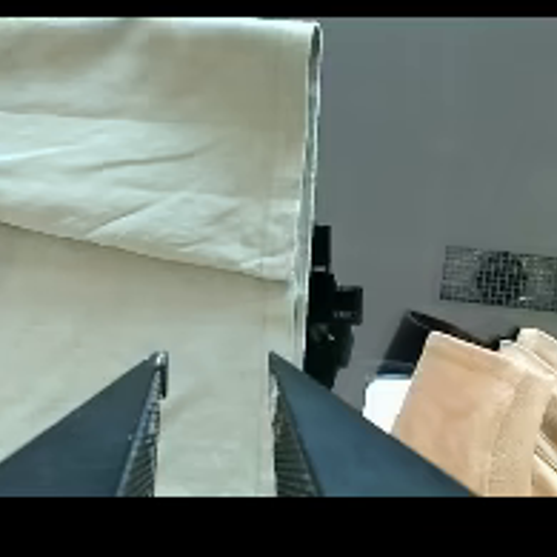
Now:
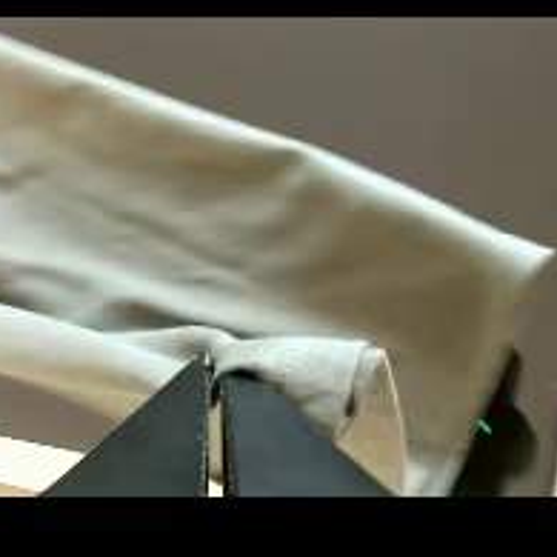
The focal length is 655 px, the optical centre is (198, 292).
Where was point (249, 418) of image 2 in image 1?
on the gripper
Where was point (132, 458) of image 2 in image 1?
on the gripper
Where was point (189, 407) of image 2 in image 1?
on the gripper
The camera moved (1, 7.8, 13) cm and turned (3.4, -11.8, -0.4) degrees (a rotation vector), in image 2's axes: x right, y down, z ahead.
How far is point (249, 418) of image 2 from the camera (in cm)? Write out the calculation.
Same point in image 1: it moves with the camera, so can't triangulate
Depth ≈ 12.6 cm
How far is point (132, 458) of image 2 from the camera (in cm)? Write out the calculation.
Same point in image 1: it moves with the camera, so can't triangulate
Depth ≈ 10.9 cm
